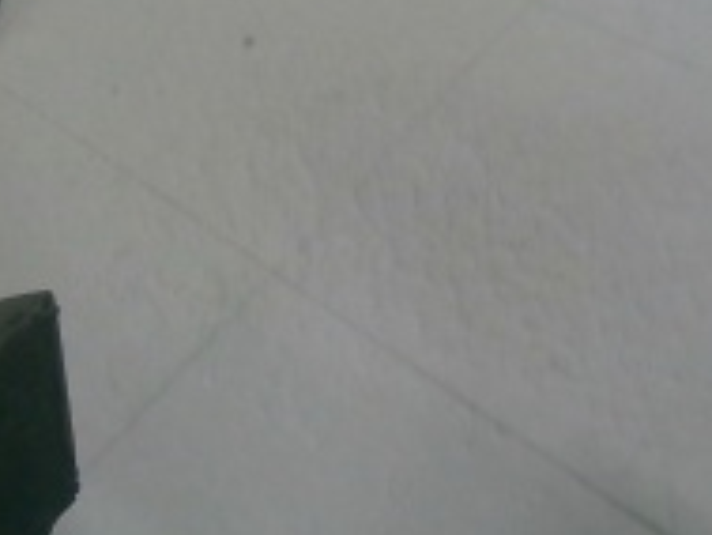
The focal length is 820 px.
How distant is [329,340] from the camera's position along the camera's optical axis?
6.15 inches

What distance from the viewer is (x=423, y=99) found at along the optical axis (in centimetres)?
18.4

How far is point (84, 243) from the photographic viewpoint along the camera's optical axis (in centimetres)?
17.7

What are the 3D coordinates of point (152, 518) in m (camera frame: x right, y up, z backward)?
(-0.035, -0.044, -0.144)

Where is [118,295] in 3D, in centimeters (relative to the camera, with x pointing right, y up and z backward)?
(-4.8, -0.6, -16.9)

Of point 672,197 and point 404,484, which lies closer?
point 404,484

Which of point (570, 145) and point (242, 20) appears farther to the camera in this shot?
point (242, 20)

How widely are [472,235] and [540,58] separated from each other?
1.97 inches

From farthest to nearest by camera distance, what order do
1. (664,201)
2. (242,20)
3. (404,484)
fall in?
(242,20)
(664,201)
(404,484)

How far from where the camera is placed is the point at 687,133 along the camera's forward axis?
0.168 metres

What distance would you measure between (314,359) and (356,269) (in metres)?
0.021

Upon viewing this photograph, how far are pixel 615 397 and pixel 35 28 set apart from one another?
17.1 cm

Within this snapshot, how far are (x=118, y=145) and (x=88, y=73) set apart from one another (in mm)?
27

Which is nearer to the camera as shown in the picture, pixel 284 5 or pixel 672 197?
pixel 672 197

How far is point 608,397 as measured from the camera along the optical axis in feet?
0.465

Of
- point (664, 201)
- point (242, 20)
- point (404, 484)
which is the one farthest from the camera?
point (242, 20)

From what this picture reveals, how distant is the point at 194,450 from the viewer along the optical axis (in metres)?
0.149

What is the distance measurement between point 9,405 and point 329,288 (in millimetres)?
89

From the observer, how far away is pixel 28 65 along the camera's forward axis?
0.686 ft

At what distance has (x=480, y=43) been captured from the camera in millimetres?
190

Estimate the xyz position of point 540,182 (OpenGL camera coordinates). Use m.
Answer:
(0.038, 0.017, -0.167)

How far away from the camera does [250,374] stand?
15.5 cm

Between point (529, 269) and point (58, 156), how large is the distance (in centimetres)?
11.0
